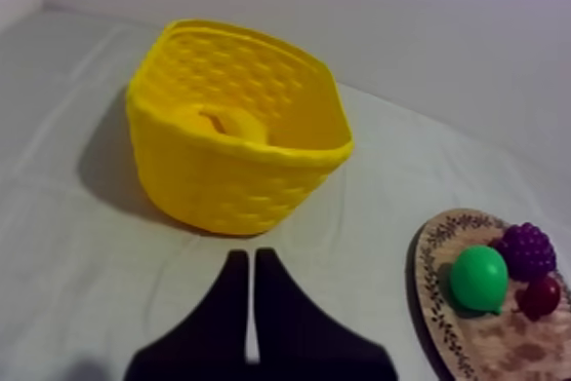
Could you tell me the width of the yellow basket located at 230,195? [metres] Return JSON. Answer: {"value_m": 0.181}
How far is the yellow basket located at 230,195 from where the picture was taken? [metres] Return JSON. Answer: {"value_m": 0.325}
